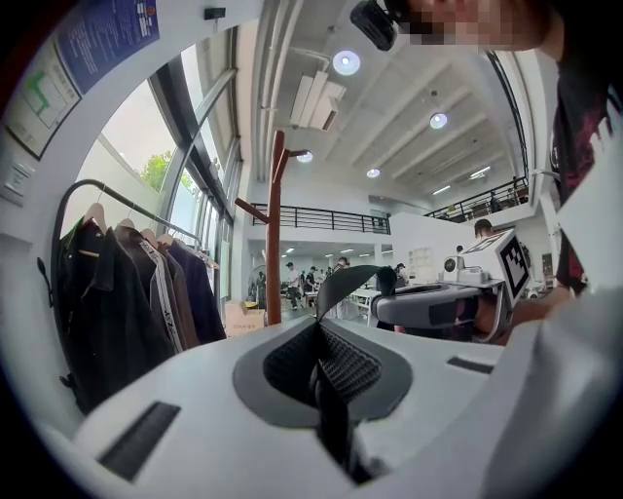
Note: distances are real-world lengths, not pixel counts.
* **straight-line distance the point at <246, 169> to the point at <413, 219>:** 6.29 metres
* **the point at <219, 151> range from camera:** 2.28 metres
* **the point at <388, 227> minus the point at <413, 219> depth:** 1.15 metres
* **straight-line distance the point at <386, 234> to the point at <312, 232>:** 3.47 metres
